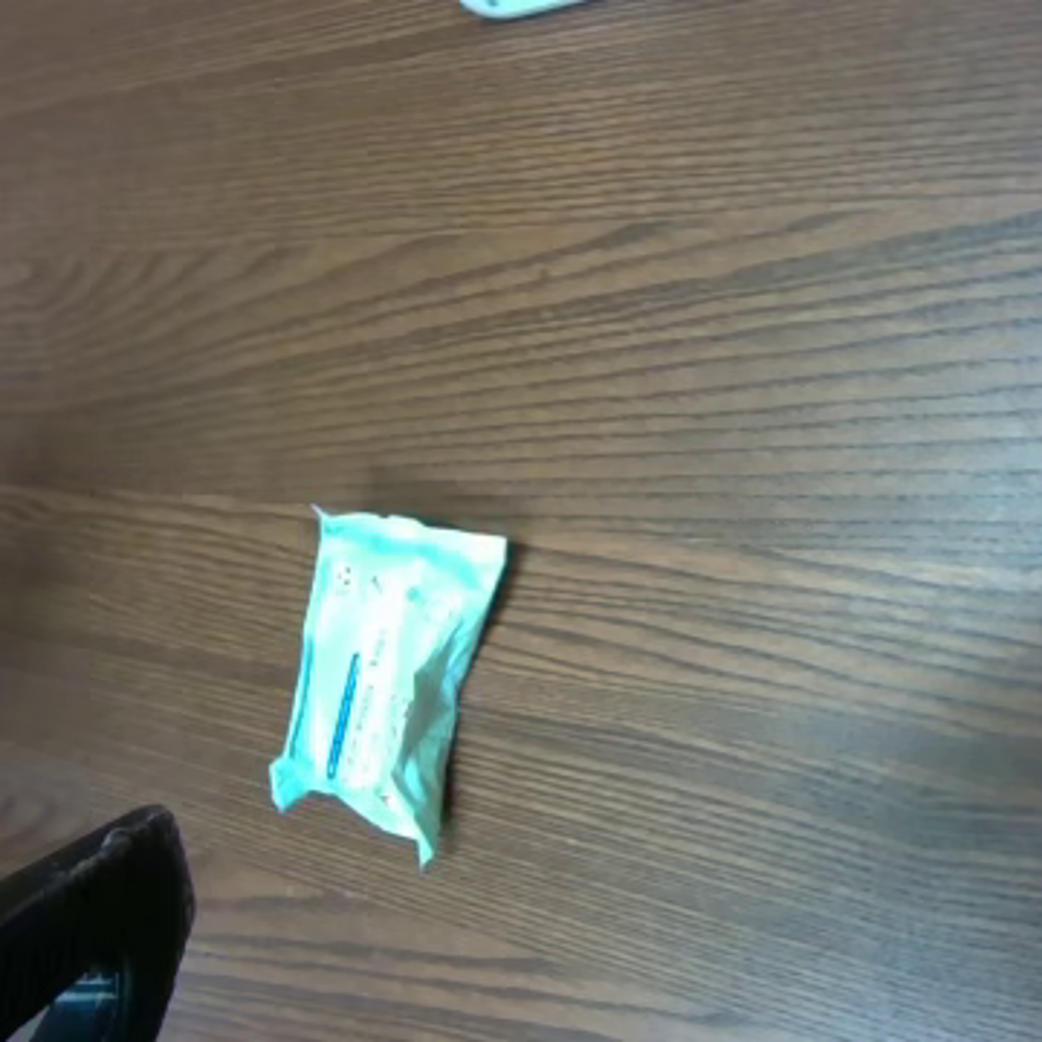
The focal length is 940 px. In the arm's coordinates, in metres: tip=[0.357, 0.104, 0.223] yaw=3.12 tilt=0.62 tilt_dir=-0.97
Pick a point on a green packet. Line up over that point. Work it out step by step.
Green packet: pixel (403, 583)
Going straight down, the gripper lands at: (913, 666)
Gap right in the image ≈ -0.190 m
Gap up in the image ≈ 0.027 m
Image right, in the arm's axes = (cos(yaw), sin(yaw)) = (cos(3.12), sin(3.12)) = (-1.000, 0.022)
Image up, in the arm's axes = (-sin(yaw), cos(yaw)) = (-0.022, -1.000)
Move = gap right × image right + gap up × image up = -0.190 × (-1.000, 0.022) + 0.027 × (-0.022, -1.000) = (0.189, -0.031) m
New position = tip + move = (0.357, 0.104) + (0.189, -0.031) = (0.546, 0.073) m
Distance to move = √(0.189² + (-0.031)²) = 0.192 m
Lined up to begin with (within 0.02 m)? 0.192 ≥ 0.02, so no
